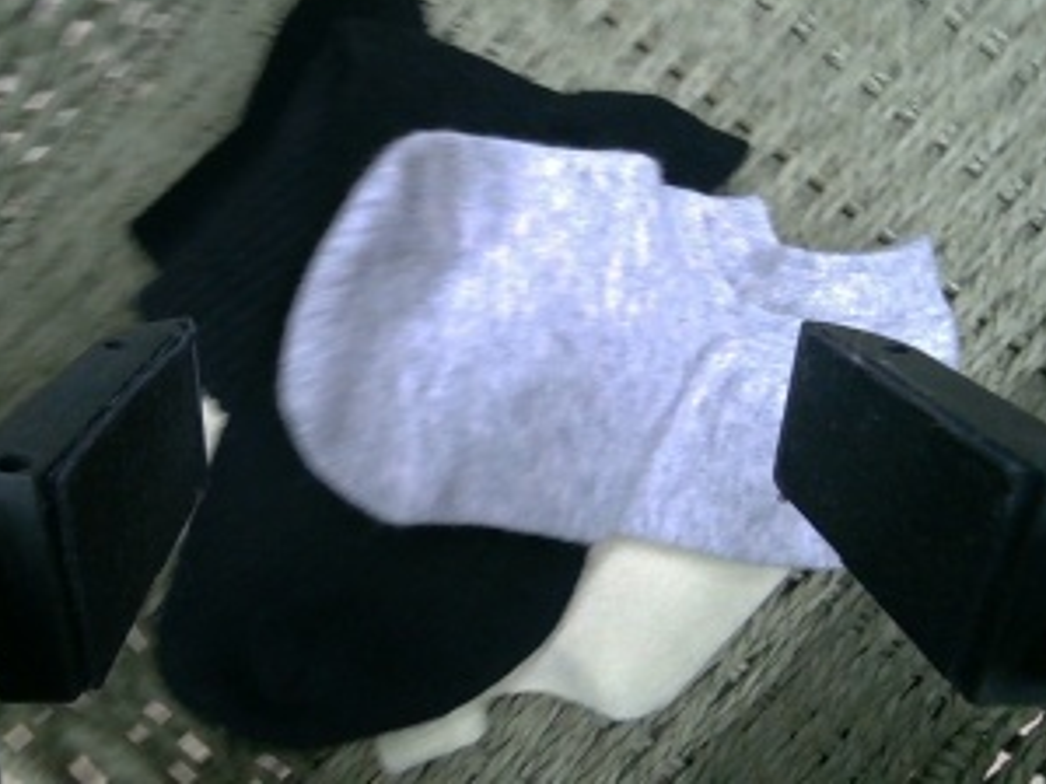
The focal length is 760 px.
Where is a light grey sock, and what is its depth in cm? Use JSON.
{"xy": [536, 355], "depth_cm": 14.9}
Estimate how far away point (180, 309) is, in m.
0.149
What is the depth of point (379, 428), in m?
0.140
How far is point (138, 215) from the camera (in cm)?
18.6
